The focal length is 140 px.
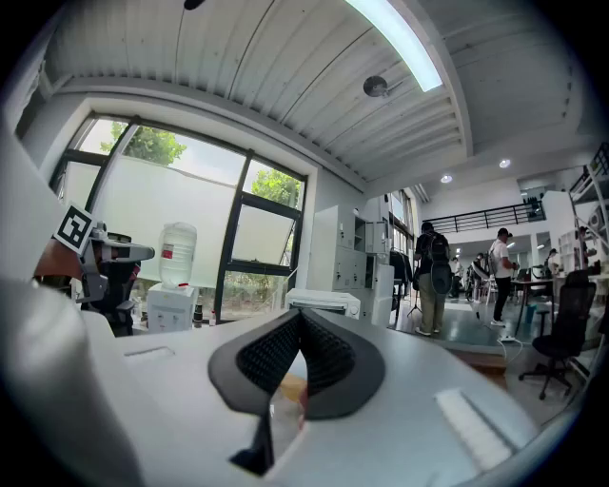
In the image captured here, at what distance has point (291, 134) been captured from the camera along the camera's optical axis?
1.617 m

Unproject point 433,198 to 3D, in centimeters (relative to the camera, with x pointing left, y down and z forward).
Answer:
(-558.4, -174.9, 474.3)

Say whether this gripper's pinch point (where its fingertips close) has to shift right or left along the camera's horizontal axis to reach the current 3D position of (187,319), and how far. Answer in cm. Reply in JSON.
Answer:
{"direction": "left", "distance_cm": 77.0}

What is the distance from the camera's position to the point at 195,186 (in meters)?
1.353

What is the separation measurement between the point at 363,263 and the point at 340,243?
1.564 feet

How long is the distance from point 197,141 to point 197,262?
148.0cm

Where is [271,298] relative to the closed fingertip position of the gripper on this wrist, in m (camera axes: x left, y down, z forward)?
(0.385, 0.719, 1.698)

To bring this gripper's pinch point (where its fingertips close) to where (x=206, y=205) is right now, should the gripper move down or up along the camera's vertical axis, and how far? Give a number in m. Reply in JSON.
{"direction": "up", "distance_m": 0.425}

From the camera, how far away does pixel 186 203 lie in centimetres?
129.1

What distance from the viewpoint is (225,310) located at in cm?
145.2

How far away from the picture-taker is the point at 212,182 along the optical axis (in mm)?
1462

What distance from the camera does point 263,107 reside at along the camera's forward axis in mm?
1317

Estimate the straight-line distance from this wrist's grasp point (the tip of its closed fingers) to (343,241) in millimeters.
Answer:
1455

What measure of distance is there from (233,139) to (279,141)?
0.575 meters

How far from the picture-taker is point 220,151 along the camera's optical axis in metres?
1.517

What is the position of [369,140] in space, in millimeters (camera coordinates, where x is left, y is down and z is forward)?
(-911, -1328, 1605)

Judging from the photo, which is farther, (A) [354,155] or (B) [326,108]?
(A) [354,155]

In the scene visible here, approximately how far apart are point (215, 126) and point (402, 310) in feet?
14.972

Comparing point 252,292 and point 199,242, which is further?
point 252,292

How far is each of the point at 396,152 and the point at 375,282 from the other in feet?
6.049

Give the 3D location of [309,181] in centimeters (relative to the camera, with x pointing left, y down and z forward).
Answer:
(-12.5, -88.2, 209.0)

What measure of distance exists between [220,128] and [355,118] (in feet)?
5.169

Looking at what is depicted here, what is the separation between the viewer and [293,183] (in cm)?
210.5

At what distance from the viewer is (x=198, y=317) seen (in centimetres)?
115.5

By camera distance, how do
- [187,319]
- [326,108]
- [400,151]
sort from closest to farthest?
[187,319], [326,108], [400,151]

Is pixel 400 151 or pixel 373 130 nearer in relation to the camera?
pixel 373 130

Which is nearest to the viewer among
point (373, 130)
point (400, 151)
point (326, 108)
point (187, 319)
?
point (187, 319)
